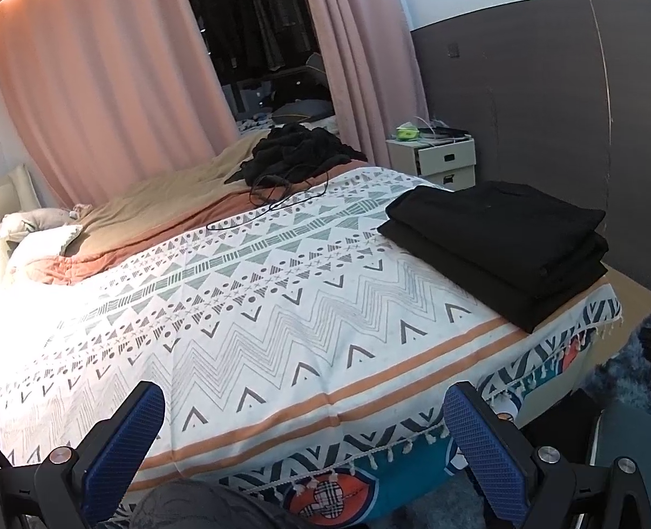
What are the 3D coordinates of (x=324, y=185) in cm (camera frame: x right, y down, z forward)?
(-0.3, -29.7, 127.0)

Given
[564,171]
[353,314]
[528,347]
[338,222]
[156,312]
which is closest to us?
[528,347]

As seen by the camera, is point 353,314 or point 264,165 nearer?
point 353,314

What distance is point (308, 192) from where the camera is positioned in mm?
1228

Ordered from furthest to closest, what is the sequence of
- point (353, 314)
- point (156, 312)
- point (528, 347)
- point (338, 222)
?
1. point (338, 222)
2. point (156, 312)
3. point (353, 314)
4. point (528, 347)

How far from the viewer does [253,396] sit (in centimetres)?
47.6

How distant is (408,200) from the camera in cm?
73.1

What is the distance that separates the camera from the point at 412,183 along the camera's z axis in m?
1.116

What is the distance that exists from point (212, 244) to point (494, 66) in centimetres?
153.1

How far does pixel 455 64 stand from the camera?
1560 millimetres

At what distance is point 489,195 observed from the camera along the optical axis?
0.636m

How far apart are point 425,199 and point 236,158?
1.143 m

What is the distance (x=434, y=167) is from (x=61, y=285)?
192.9cm

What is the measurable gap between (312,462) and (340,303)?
29.4 cm

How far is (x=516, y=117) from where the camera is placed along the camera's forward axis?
1.370 m

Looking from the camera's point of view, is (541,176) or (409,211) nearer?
(409,211)

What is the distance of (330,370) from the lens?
0.493 meters

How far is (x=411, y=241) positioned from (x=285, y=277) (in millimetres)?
285

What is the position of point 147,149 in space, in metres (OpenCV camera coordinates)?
(-0.982, -0.664, 1.666)

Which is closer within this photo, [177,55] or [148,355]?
[148,355]

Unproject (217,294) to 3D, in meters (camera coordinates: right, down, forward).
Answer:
(-0.246, 0.067, 0.758)

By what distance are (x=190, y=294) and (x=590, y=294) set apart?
84.2cm

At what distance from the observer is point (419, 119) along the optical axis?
2.064m
